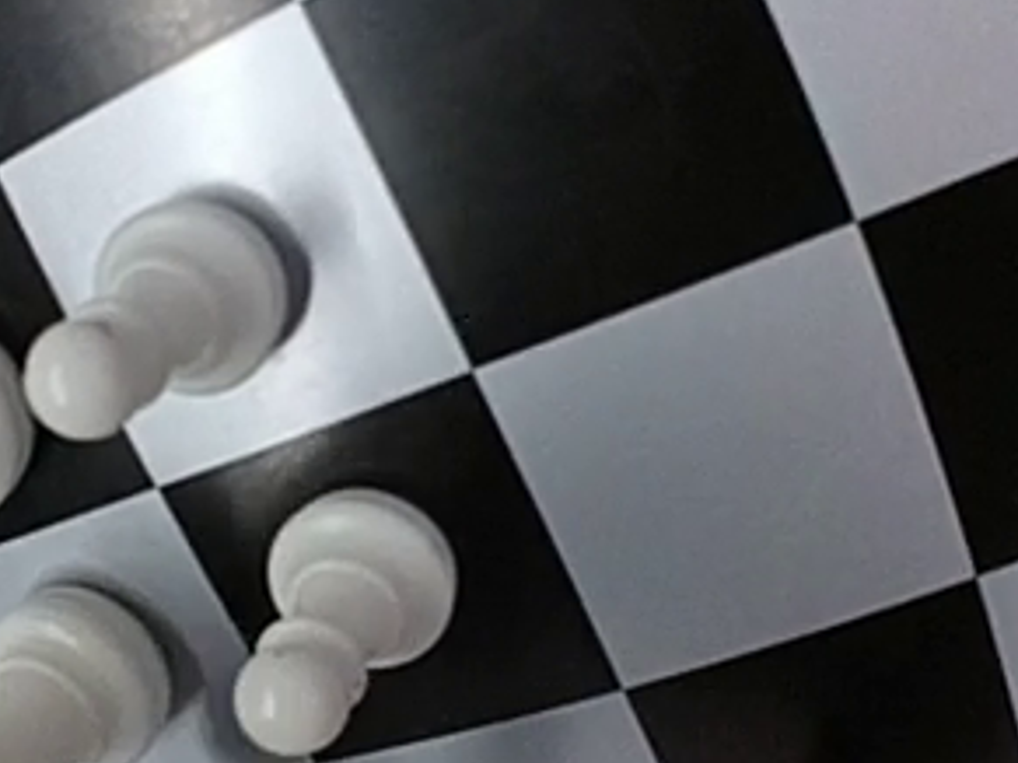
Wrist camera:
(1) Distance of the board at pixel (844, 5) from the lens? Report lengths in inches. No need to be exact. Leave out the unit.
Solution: 3
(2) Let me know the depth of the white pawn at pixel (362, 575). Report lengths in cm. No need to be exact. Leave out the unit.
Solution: 9
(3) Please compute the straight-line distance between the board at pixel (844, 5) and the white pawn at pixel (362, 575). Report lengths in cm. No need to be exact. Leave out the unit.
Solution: 6
